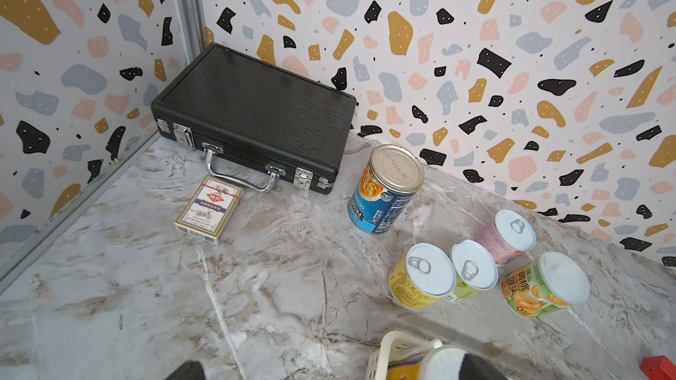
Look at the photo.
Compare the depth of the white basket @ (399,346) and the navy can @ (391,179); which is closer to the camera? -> The white basket.
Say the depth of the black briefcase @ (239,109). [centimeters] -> The black briefcase @ (239,109) sits about 43.0 cm away.
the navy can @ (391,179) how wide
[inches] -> About 3.0 in, judging by the image.
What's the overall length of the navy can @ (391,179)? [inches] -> My estimate is 5.3 in.
